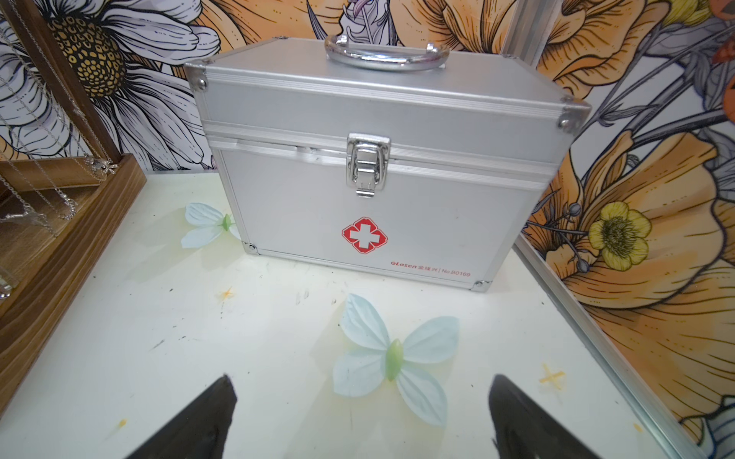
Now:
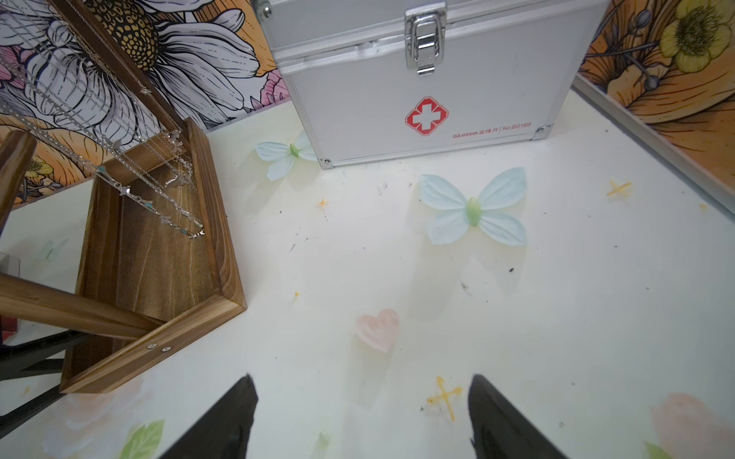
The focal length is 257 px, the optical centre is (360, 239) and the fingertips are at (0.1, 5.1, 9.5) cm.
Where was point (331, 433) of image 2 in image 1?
out of view
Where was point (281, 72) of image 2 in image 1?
[211, 145]
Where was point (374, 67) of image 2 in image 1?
[312, 173]
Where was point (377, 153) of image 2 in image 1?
[308, 255]
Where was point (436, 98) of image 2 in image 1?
[376, 221]
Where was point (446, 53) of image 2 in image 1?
[387, 184]
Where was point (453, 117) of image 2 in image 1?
[392, 245]
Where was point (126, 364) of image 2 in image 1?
out of view
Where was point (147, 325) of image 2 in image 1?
out of view
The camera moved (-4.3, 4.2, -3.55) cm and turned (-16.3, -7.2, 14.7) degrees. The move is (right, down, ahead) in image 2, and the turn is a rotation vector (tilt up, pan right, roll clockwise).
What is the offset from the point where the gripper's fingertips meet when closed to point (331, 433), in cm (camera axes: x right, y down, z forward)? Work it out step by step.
Same point in image 1: out of view, so can't triangulate
Depth ≈ 19.2 cm
Right of the camera ≈ -2.2 cm
Down from the camera ≈ 13.5 cm
Offset = (right, down, depth) - fingertips = (-2.2, 13.5, 19.2) - (0.1, 5.1, 9.5) = (-2.3, 8.4, 9.7) cm
Would closing now pinch that exact spot? no
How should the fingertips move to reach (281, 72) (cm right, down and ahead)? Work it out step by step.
Same point in image 1: (211, 145)
Lens distortion: small
Corrected for the turn = (211, 145) rotated by (16.3, 7.2, -14.7) degrees = (206, 104)
Shift in x = 206 - 281 = -75 px
Pixels from centre = 206 - 360 = -154 px
Depth = (focal length * move right - pixels from centre * move ahead) / shift = (257 * (-4.3) - (-154) * (-3.55)) / (-75) = (-1105.1 - 546.7) / (-75) = -1651.8 / (-75) = 22.0 cm
Right of the camera ≈ -6.8 cm
Down from the camera ≈ -13.3 cm
Offset = (right, down, depth) - fingertips = (-6.8, -13.3, 22.0) - (0.1, 5.1, 9.5) = (-6.9, -18.4, 12.5) cm
Would closing now pinch that exact spot? no
